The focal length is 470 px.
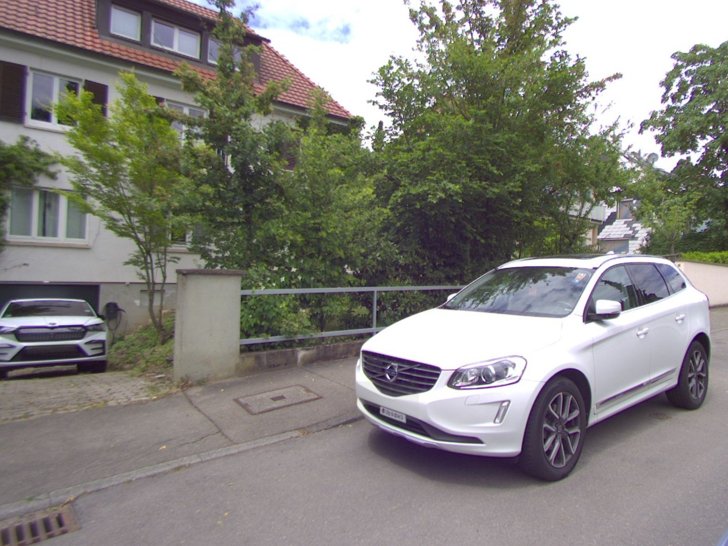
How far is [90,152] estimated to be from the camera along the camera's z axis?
30.6ft

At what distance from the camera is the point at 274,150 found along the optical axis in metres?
7.15

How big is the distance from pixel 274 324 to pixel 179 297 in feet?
4.55

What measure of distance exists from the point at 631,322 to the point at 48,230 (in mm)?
14643

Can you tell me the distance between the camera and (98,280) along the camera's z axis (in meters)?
13.9

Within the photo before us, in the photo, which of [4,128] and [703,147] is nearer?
[4,128]

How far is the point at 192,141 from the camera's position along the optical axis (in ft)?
23.7

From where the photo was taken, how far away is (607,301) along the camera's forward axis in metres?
4.67

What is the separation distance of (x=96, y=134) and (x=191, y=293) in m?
5.79

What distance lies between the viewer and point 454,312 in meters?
4.17

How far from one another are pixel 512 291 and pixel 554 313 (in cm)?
192

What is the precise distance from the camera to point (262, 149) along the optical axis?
6.78 m

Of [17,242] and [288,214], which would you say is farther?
[17,242]

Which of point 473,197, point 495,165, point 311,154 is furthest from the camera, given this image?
point 495,165

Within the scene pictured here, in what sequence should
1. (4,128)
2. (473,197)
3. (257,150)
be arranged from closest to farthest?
(257,150)
(473,197)
(4,128)

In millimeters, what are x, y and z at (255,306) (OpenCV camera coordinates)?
(-1591, 470, 7061)

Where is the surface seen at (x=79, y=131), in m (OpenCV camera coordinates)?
(-5.26, -2.53, 9.00)

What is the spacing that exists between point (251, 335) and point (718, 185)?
2352 cm

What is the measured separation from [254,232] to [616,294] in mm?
4989

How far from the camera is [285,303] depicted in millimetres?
6584

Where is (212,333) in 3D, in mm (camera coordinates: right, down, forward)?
(-1850, 717, 5928)

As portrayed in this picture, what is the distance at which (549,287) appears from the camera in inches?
210

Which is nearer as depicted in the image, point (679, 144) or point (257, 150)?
point (257, 150)
